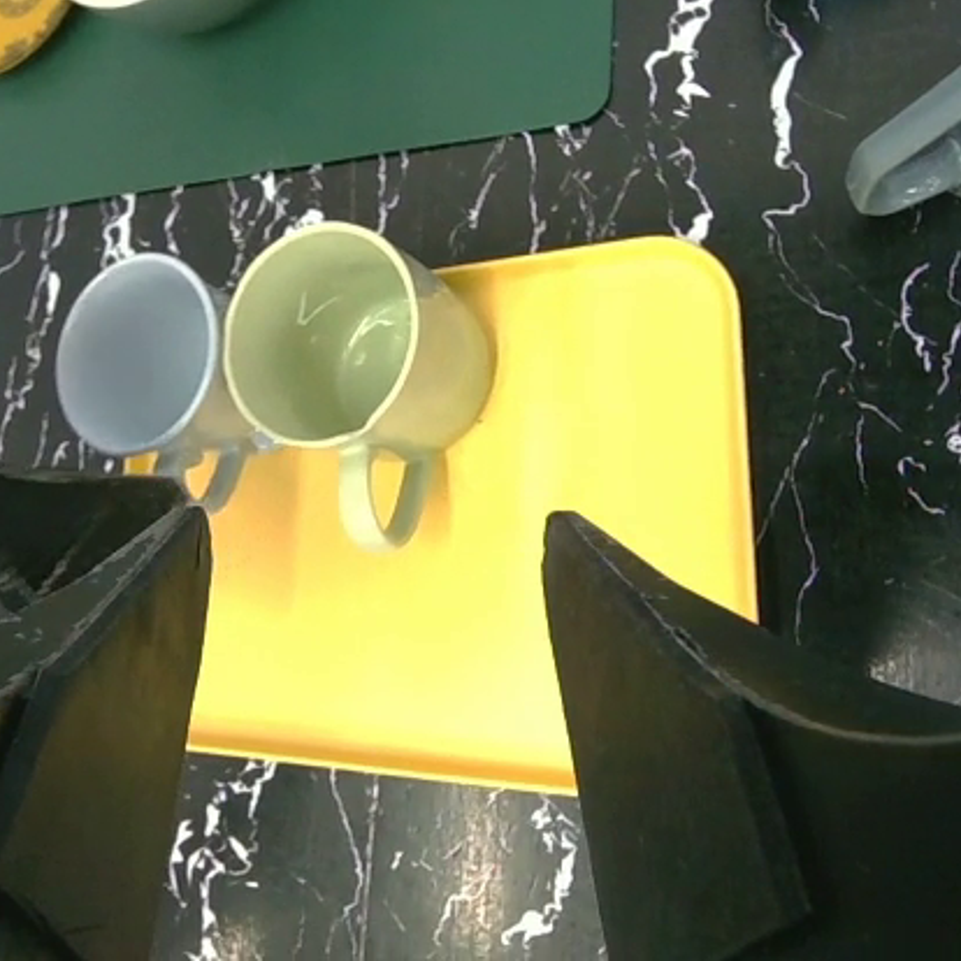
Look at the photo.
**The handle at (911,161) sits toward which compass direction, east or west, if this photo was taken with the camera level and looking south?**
west

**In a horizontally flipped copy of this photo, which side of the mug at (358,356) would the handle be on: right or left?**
left

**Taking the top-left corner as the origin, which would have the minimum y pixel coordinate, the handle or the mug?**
the handle

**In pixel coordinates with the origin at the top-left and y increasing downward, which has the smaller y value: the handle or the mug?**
the handle

